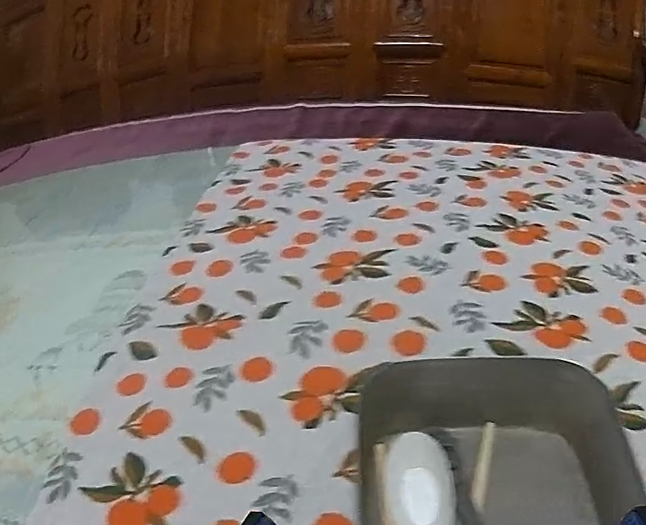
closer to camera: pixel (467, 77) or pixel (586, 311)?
Pixel (586, 311)
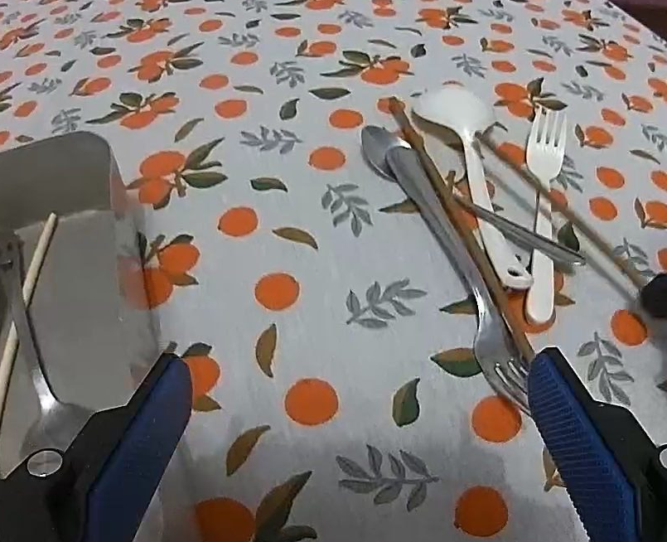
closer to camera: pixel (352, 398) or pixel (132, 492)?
Pixel (132, 492)
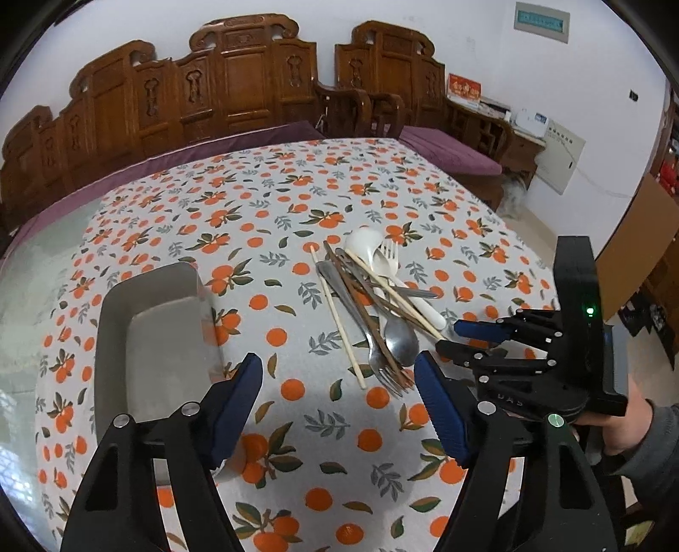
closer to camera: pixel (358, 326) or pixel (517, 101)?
Pixel (358, 326)
